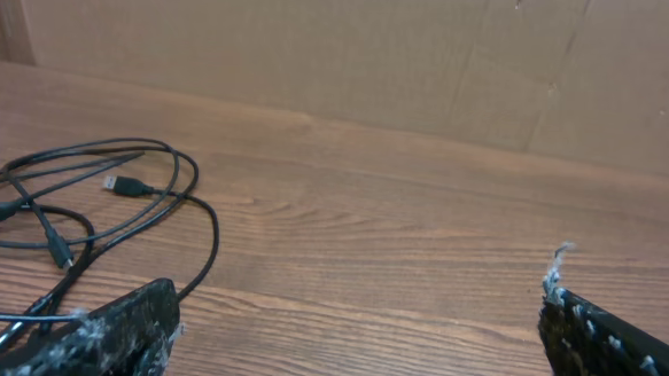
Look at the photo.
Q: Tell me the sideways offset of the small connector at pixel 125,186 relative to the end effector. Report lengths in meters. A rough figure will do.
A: 0.23 to the left
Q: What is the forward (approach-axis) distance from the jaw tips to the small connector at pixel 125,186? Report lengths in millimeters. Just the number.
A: 246
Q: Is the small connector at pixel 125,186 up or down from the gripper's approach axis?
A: down
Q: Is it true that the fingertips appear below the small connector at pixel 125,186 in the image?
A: yes
